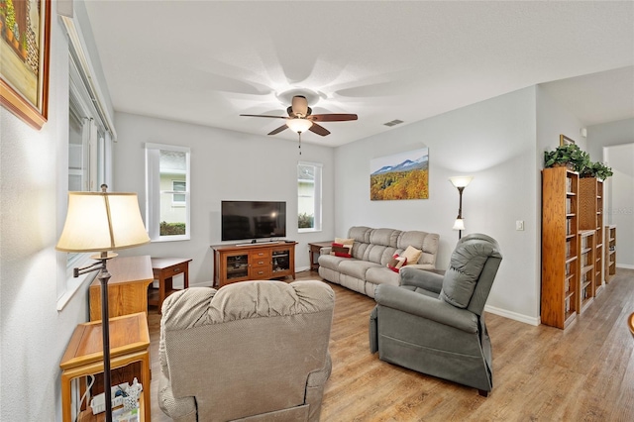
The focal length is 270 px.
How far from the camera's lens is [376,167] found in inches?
201

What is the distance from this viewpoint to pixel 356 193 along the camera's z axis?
5645 millimetres

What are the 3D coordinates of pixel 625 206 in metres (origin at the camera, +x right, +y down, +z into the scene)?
(6.41, -0.09, 5.53)

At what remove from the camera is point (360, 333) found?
2895mm

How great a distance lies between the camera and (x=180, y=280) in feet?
14.0

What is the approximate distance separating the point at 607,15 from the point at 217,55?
3058 millimetres

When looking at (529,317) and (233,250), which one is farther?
(233,250)

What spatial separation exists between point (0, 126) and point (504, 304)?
4.41 metres

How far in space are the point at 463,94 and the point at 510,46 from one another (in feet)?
3.34

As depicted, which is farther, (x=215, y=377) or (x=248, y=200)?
(x=248, y=200)

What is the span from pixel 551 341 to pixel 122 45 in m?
4.93

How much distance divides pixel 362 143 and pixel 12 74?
512cm

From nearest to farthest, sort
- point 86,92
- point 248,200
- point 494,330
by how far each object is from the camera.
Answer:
point 86,92, point 494,330, point 248,200

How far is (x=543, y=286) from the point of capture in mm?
3123

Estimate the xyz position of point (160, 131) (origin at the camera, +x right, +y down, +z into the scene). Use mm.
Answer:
(-2442, -1248, 4164)

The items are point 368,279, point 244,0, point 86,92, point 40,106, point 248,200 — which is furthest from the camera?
point 248,200

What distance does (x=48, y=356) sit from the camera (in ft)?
3.64

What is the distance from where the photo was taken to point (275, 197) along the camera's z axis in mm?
5316

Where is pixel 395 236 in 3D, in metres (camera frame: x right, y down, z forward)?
(1.33, 0.43, 4.48)

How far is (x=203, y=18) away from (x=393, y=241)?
3801 mm

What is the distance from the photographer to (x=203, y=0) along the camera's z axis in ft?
5.87

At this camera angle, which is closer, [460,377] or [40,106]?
[40,106]

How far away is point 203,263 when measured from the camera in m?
4.52
